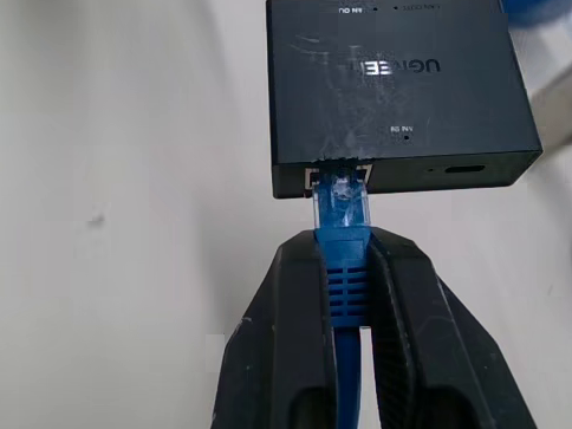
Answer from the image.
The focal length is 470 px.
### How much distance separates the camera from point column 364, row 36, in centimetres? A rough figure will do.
11 cm

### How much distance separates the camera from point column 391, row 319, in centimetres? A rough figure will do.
7 cm

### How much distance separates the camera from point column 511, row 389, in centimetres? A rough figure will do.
6 cm

